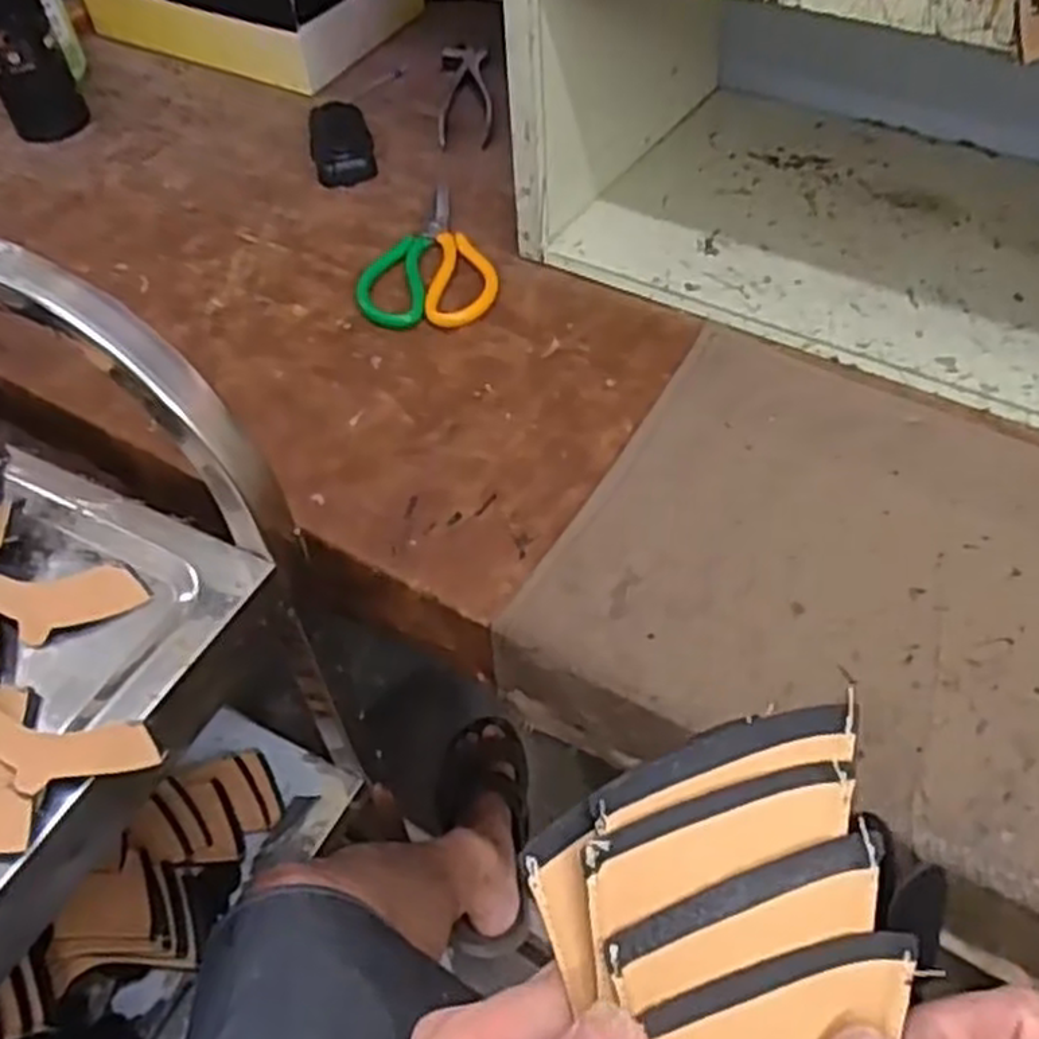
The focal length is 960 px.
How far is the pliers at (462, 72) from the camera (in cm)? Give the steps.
Edges: (482, 47), (482, 148)
True size across the view ≈ 9.5 cm
Apparent size = 148 − 47 = 101 px
Depth = focal length × true size ÷ apparent size = 960 × 9.5 ÷ 101 = 90.3 cm
